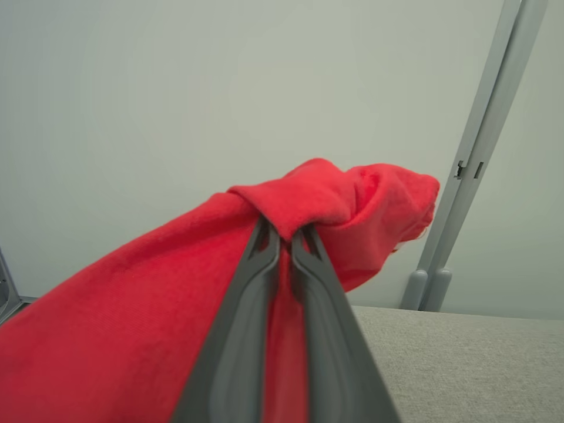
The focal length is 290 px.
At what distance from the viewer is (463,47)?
420 mm

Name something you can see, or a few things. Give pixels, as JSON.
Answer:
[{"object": "red cloth", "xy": [134, 305]}]

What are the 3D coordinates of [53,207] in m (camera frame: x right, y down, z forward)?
(-0.391, -0.007, 0.477)

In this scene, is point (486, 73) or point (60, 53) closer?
point (60, 53)

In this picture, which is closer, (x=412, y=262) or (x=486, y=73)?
(x=486, y=73)

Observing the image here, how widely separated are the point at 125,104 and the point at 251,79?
0.185m

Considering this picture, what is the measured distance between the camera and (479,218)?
545 millimetres

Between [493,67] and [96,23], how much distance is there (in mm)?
564

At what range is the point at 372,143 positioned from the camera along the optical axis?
1.574 feet

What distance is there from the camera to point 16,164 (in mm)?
443

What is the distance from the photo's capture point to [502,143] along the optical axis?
477 mm

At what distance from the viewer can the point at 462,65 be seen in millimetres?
430

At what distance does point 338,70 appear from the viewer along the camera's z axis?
0.423 m

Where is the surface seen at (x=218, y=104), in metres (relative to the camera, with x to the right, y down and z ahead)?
(-0.094, -0.158, 0.422)

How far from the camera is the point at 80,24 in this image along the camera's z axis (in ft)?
1.151

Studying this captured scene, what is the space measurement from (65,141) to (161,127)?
15.3 cm

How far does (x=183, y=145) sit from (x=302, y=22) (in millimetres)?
248
